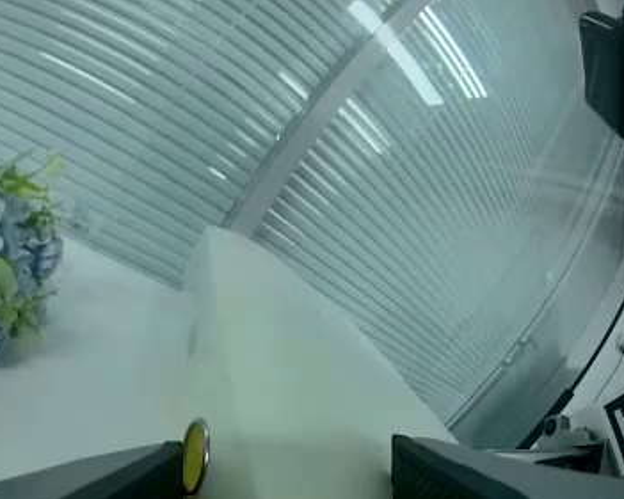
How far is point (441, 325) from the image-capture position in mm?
661

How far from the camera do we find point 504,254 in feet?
2.241

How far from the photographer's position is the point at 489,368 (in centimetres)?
87.7

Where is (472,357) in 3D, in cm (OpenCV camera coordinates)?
(54.2, 33.4, 78.8)

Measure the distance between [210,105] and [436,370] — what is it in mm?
832

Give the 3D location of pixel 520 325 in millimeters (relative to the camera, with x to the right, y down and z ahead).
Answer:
(791, 247, 871)

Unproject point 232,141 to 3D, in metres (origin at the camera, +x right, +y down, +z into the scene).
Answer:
(-0.105, -0.152, 0.357)

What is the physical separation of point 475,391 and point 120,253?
1.208m

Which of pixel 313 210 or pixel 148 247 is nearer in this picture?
pixel 148 247

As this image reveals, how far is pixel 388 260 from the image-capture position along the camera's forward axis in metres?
0.526

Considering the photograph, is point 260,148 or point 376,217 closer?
point 260,148

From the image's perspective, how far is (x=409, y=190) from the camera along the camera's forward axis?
0.504 metres

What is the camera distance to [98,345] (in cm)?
16.9

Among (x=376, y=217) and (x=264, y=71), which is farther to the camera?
(x=376, y=217)

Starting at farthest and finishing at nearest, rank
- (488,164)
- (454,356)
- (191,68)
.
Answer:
(454,356)
(488,164)
(191,68)

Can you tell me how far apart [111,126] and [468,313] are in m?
0.864

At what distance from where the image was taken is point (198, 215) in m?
0.364

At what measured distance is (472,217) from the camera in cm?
58.6

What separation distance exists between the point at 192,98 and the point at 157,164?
9.8 cm

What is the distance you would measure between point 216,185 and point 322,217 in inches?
6.91

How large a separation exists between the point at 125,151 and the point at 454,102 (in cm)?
57.1

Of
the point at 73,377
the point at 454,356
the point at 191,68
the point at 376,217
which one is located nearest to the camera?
the point at 73,377

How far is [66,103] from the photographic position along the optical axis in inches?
10.00
